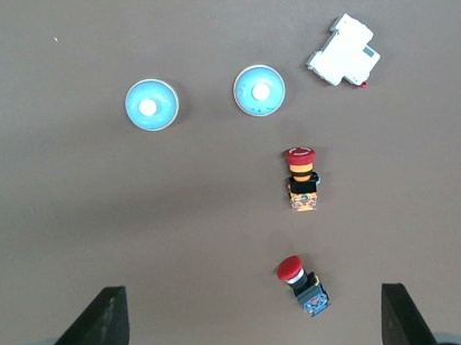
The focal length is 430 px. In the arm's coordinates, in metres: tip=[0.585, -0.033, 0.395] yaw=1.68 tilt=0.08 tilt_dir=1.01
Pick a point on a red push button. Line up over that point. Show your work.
Red push button: at (300, 284)
Where the gripper would land: (251, 131)
Gap right in the image ≈ 0.060 m
Gap up in the image ≈ -0.204 m
Image right, in the arm's axes = (cos(yaw), sin(yaw)) = (cos(1.68), sin(1.68)) = (-0.109, 0.994)
Image up, in the arm's axes = (-sin(yaw), cos(yaw)) = (-0.994, -0.109)
Move = gap right * image right + gap up * image up = 0.060 * (-0.109, 0.994) + (-0.204) * (-0.994, -0.109) = (0.196, 0.082) m
New position = tip + move = (0.585, -0.033) + (0.196, 0.082) = (0.781, 0.049) m
Length of the move = sqrt(0.196^2 + 0.082^2) = 0.212 m
Lined up before moving (within 0.02 m)? 0.212 >= 0.02, so no
